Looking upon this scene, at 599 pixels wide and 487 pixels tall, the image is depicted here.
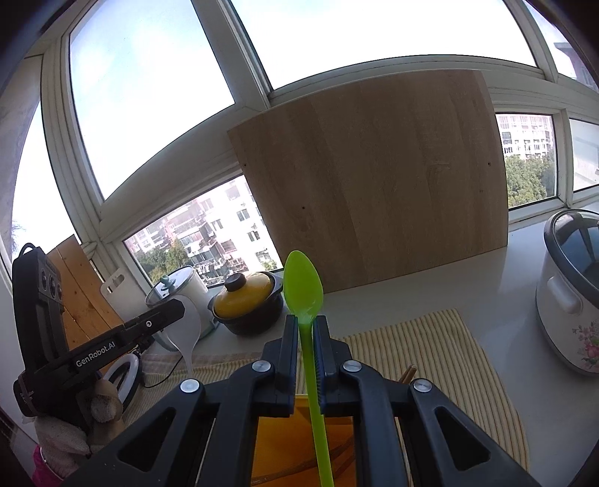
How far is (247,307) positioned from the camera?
453 mm

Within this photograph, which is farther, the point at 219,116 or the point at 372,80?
the point at 219,116

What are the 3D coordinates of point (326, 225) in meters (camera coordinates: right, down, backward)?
(0.051, -0.069, -0.456)

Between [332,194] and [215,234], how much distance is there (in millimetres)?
373

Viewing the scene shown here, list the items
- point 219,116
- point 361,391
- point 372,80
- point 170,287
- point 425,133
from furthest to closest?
1. point 170,287
2. point 219,116
3. point 425,133
4. point 372,80
5. point 361,391

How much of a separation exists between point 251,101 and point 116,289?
741mm

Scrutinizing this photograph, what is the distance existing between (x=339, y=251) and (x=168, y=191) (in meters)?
0.45

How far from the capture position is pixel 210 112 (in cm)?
41.6

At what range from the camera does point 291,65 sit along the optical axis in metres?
0.38

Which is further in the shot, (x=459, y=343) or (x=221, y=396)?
(x=459, y=343)

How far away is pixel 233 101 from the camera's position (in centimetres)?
39.5

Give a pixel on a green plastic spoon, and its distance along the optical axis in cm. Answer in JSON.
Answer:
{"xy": [302, 284], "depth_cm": 13.3}

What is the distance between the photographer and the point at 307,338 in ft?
0.38

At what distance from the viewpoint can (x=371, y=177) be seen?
1.300 ft

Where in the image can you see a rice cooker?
(569, 292)

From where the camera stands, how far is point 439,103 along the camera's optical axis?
299mm

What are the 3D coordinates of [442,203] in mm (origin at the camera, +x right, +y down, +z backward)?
(286, -113, -392)

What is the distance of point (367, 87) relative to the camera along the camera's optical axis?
315 mm

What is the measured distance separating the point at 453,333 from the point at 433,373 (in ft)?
0.26

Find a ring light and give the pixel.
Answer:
(123, 377)
